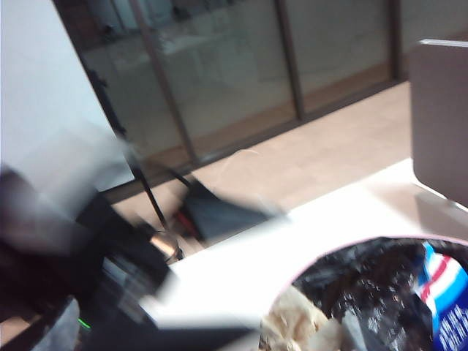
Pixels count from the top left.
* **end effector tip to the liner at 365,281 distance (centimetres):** 27.8
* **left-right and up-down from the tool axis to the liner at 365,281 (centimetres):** 13.1 to the right and 18.0 down
